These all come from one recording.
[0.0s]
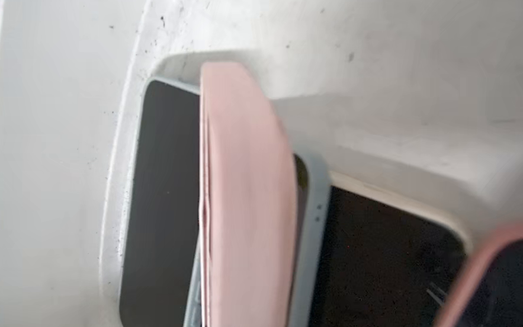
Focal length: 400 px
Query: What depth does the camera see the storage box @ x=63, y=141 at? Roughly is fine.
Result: 21 centimeters
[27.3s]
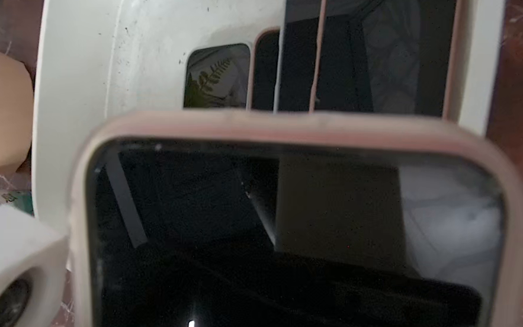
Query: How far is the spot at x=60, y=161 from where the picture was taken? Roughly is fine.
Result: 38 centimeters
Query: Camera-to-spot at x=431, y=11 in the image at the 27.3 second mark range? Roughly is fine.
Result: 23 centimeters
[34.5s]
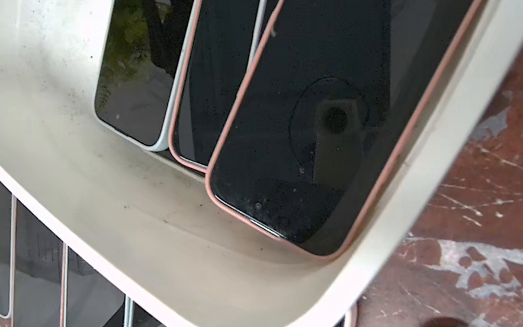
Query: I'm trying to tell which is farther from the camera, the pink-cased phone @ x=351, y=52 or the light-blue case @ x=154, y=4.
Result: The light-blue case
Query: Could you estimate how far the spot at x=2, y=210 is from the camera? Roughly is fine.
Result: 37 centimeters
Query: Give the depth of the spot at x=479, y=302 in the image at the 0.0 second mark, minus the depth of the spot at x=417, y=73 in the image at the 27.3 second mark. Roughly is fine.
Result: -10 centimeters
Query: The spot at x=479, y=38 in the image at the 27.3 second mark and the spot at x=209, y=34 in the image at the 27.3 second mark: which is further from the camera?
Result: The spot at x=209, y=34 in the image at the 27.3 second mark
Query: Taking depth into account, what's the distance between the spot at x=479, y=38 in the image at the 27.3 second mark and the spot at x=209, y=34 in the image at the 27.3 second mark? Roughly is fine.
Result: 23 centimeters
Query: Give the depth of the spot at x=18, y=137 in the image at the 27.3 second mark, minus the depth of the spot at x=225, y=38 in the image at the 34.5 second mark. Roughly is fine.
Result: 30 centimeters
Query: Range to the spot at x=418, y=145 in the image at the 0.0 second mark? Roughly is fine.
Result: 15 centimeters
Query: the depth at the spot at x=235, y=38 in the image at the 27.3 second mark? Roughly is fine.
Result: 33 centimeters
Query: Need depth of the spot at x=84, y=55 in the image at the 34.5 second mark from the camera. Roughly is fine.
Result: 30 centimeters
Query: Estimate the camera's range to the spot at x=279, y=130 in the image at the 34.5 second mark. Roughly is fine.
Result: 19 centimeters
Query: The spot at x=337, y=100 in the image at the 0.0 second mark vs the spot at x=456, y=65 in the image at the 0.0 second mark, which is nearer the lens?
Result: The spot at x=456, y=65 in the image at the 0.0 second mark
